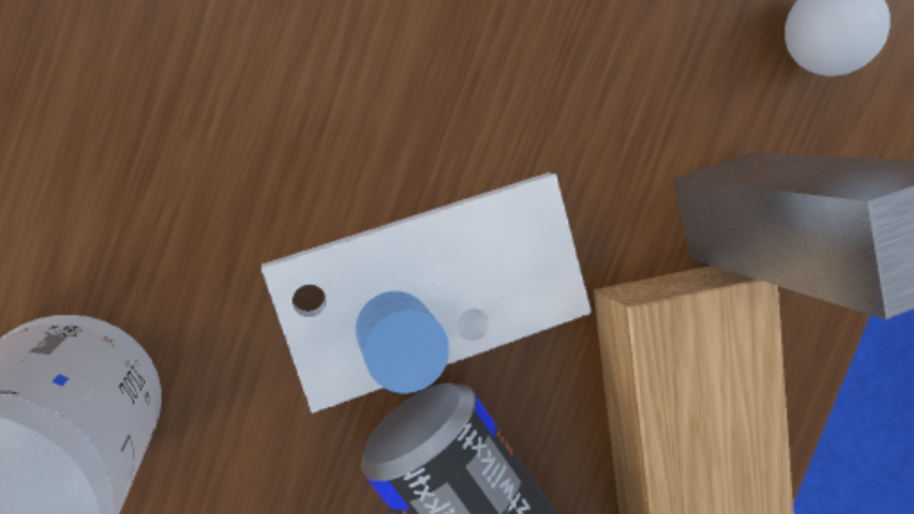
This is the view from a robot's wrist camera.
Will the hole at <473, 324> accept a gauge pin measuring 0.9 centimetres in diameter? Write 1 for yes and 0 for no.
1
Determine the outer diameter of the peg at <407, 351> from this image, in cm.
roughly 3.1 centimetres
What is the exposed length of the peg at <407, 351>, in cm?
roughly 3.4 centimetres
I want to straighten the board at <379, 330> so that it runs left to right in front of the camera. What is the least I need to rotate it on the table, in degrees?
roughly 16°
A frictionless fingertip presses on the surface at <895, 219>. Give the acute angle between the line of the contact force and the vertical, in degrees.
roughly 0°
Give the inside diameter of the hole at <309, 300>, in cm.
roughly 1.3 centimetres
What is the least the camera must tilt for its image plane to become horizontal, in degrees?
roughly 16°
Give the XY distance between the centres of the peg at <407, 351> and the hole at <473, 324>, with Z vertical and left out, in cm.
roughly 3.3 centimetres
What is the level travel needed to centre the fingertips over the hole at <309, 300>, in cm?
roughly 1.1 centimetres
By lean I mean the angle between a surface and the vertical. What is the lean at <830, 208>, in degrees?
roughly 0°
